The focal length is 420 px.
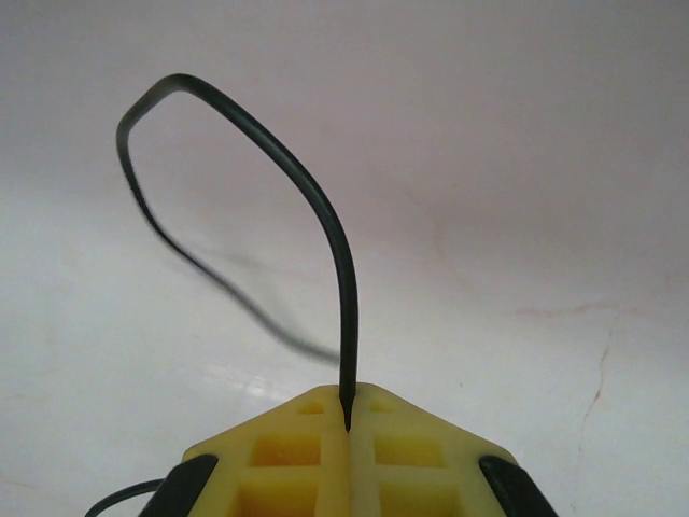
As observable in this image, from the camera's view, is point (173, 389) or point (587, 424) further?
point (173, 389)

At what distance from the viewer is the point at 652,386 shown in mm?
159

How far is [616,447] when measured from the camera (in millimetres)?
163

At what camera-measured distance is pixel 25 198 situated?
0.212 meters

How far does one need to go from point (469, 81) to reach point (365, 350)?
4.60 inches

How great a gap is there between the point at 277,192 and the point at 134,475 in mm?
161

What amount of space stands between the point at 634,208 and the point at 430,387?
10.4 centimetres

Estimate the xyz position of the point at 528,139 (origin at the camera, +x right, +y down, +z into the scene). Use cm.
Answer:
(7.1, -4.6, 16.1)

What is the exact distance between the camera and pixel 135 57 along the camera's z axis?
193mm

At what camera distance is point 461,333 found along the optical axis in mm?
172

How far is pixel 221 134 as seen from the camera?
187 mm

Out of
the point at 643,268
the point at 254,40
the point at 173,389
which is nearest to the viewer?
the point at 643,268

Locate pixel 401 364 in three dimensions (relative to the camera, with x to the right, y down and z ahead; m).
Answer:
(0.025, 0.045, 0.179)

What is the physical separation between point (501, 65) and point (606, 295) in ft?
0.317

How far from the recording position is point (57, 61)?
0.202 meters

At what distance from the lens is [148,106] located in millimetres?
192

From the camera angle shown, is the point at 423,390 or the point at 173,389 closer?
the point at 423,390

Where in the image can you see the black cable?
(313, 198)
